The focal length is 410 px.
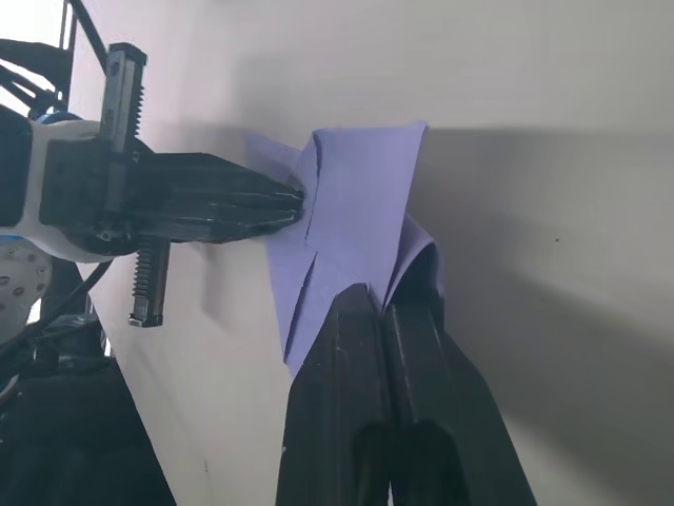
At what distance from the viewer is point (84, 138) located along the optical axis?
0.168 m

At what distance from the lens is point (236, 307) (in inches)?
7.79

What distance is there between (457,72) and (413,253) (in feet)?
0.198

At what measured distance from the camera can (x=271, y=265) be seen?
16.5 centimetres

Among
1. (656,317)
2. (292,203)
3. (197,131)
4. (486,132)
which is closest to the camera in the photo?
(656,317)

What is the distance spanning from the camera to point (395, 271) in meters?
0.083

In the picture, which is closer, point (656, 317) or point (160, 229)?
point (656, 317)

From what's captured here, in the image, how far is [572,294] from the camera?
9.0 cm

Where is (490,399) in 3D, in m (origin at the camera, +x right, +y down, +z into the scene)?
(0.024, 0.023, 0.063)

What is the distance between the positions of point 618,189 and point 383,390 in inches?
2.54

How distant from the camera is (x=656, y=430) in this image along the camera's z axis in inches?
3.07

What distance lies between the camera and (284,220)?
5.91 inches

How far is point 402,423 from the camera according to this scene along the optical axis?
0.197ft

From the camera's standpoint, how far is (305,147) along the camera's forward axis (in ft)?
0.497

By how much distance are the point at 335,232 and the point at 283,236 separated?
0.041 m

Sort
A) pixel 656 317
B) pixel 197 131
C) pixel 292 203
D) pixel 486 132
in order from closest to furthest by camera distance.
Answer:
pixel 656 317 < pixel 486 132 < pixel 292 203 < pixel 197 131

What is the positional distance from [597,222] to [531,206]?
0.048ft

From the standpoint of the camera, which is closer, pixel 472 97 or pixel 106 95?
pixel 472 97

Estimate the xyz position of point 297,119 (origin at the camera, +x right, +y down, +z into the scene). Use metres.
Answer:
(-0.016, -0.054, 0.170)

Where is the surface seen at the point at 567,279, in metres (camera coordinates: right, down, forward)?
(0.051, 0.007, 0.090)

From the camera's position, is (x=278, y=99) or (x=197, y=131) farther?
(x=197, y=131)

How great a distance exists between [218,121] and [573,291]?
20.3 cm

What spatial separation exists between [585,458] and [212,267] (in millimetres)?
182
